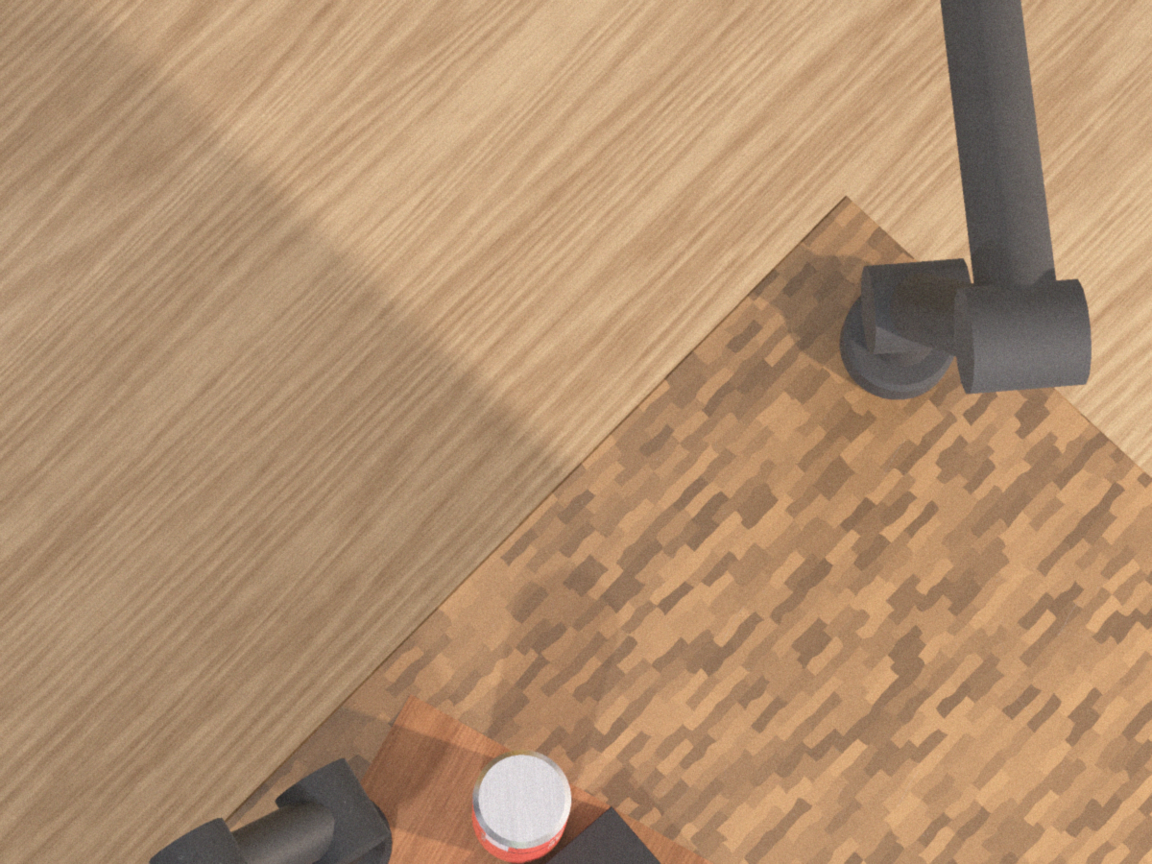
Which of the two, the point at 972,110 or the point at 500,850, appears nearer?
the point at 972,110

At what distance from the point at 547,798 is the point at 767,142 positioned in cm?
123.4

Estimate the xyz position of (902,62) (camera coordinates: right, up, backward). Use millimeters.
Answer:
(331, 374, -3265)

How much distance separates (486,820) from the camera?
214.7 cm

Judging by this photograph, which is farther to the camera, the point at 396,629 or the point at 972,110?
the point at 396,629

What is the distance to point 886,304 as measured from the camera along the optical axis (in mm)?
2209

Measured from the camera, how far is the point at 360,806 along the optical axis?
2.054m

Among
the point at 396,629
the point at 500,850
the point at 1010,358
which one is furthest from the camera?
the point at 396,629

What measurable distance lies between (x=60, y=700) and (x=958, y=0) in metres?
1.474

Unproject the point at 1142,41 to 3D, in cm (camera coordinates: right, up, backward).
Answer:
(57.7, 39.7, -327.9)

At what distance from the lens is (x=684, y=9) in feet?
10.726

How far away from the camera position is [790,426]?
2338mm

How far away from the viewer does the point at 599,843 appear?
223.7 centimetres

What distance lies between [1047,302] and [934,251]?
4.531ft

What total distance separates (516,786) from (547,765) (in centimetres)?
2.5

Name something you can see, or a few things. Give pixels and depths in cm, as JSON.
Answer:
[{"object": "can", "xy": [520, 805], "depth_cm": 214.9}]

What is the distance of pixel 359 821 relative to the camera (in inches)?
80.64

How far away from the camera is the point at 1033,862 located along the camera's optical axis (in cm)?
227.6
